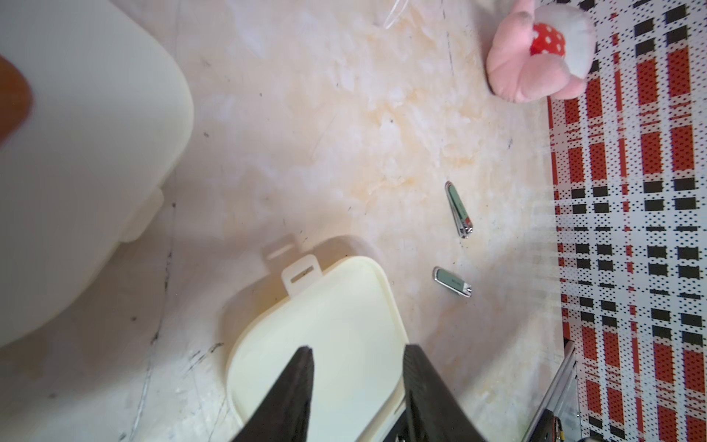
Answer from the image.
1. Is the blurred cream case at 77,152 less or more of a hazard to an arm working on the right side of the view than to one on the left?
Less
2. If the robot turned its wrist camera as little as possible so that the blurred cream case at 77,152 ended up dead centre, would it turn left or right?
Left
